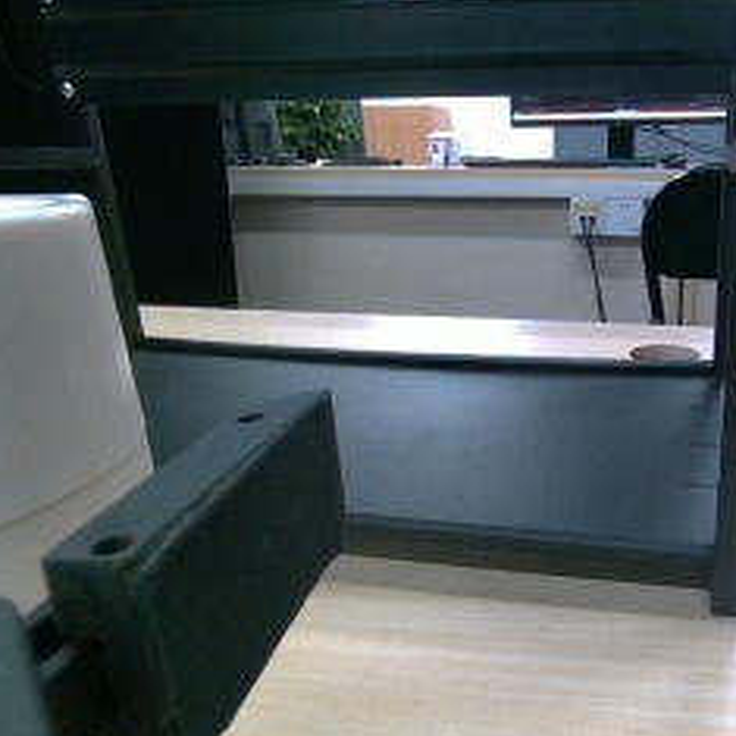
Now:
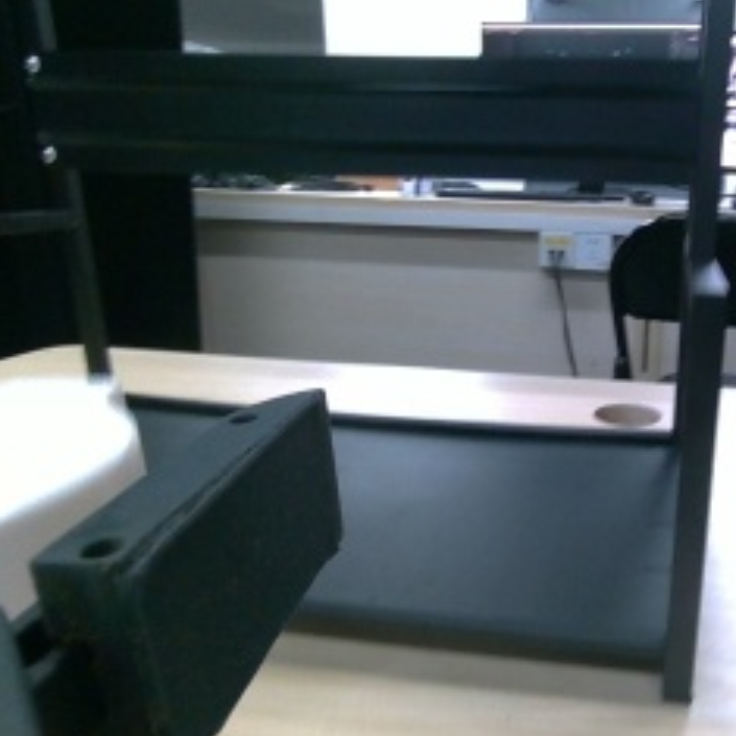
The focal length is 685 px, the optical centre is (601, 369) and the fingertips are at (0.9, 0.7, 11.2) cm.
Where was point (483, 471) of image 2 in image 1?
[515, 400]
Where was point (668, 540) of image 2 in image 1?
[713, 461]
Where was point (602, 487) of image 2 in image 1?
[640, 413]
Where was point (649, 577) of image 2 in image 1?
[692, 492]
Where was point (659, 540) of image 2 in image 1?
[702, 460]
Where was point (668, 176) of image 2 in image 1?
[708, 82]
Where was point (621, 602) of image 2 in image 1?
[662, 515]
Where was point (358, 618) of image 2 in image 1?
[385, 531]
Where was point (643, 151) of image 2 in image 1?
[681, 56]
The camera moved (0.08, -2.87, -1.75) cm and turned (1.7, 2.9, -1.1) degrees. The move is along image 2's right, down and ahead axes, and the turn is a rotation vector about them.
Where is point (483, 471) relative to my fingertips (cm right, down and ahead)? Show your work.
Same point in image 1: (515, 400)
Lens distortion: small
With the camera's turn undone = (515, 400) rotated by (-1.7, -2.9, 1.1) degrees = (479, 419)
Shift in y = 419 - 471 = -52 px
Pixels from centre = 419 - 369 = 50 px
Depth = (focal length · move down - pixels from centre · move ahead) / shift = (685 · (-2.87) - 50 · (-1.75)) / (-52) = (-1965.95 - (-87.5)) / (-52) = -1878.45 / (-52) = 36.1 cm
Right of the camera = (x - centre x) · depth / focal length = (483 - 601) · 36.1 / 685 = -6.2 cm
Down from the camera = (y - centre y) · depth / focal length = (471 - 369) · 36.1 / 685 = 5.4 cm
From the fingertips = (right, down, depth) - fingertips = (-6.2, 5.4, 36.1) - (0.9, 0.7, 11.2) = (-7.1, 4.7, 24.9) cm
Is that point where the fingertips would close? no
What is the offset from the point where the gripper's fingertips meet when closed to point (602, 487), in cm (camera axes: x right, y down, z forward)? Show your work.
Same point in image 1: (640, 413)
Lens distortion: small
With the camera's turn undone = (640, 413) rotated by (-1.7, -2.9, 1.1) degrees = (604, 434)
Shift in y = 434 - 487 = -53 px
Pixels from centre = 434 - 369 = 65 px
Depth = (focal length · move down - pixels from centre · move ahead) / shift = (685 · (-2.87) - 65 · (-1.75)) / (-53) = (-1965.95 - (-113.75)) / (-53) = -1852.2 / (-53) = 34.9 cm
Right of the camera = (x - centre x) · depth / focal length = (602 - 601) · 34.9 / 685 = 0.1 cm
Down from the camera = (y - centre y) · depth / focal length = (487 - 369) · 34.9 / 685 = 6.0 cm
From the fingertips = (right, down, depth) - fingertips = (0.1, 6.0, 34.9) - (0.9, 0.7, 11.2) = (-0.8, 5.3, 23.7) cm
Is that point where the fingertips would close? no
